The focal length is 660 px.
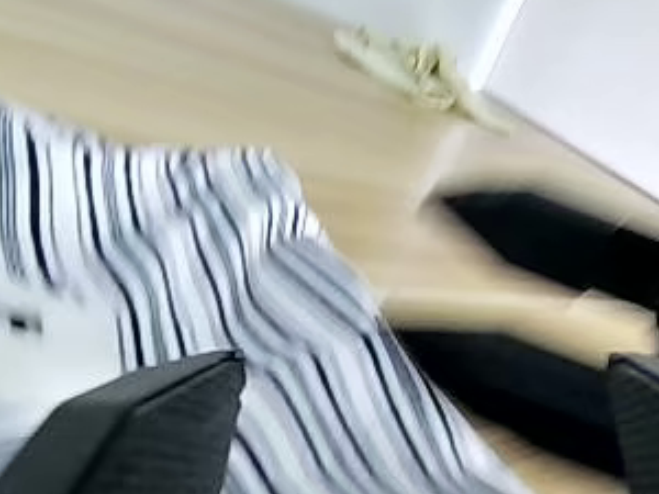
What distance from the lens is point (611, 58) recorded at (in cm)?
95.1

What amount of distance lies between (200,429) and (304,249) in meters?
0.22

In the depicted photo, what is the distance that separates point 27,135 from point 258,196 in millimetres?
103

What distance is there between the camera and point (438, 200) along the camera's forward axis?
21.5 cm

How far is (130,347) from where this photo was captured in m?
0.24

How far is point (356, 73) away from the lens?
730 mm

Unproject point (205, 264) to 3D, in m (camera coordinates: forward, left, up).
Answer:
(0.287, 0.051, -0.008)

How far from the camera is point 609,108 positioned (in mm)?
954

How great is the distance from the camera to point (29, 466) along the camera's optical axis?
6.8cm

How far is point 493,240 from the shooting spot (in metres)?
0.21

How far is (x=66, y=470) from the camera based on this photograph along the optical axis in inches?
2.58

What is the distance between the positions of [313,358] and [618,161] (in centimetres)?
83.4

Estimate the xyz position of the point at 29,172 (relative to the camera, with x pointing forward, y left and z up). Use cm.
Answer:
(29.9, 12.3, 3.0)

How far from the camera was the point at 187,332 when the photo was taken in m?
0.25

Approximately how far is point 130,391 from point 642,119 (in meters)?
0.99

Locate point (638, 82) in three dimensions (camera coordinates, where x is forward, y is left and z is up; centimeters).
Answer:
(92.8, -44.5, 23.8)
